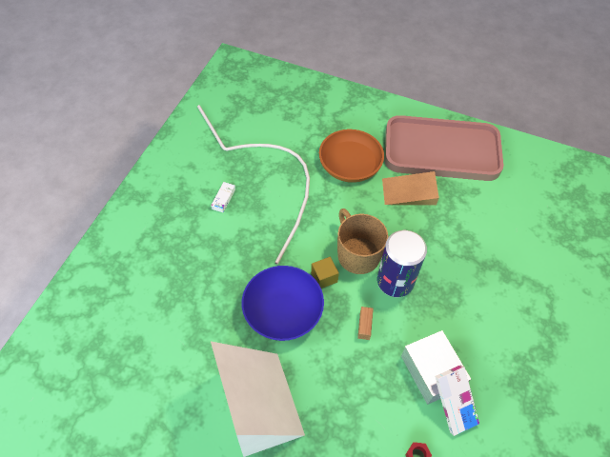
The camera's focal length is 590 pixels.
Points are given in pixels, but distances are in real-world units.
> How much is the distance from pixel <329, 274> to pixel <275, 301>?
10.3 cm
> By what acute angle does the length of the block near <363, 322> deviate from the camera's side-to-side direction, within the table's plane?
82°
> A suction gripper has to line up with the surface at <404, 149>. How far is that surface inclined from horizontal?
0°
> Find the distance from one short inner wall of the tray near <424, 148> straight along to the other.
21.8 cm
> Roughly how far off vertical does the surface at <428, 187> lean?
77°
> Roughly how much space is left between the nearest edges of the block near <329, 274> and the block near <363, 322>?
6.7 cm
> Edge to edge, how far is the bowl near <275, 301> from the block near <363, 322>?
6.4 cm
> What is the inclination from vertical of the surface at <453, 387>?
49°
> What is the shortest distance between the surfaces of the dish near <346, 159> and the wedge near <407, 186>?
1.7 cm
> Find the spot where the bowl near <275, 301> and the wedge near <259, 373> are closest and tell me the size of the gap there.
2.1 cm
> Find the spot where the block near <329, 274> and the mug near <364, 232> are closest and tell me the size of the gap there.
1.7 cm
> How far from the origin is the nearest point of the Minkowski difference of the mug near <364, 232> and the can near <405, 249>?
0.5 cm
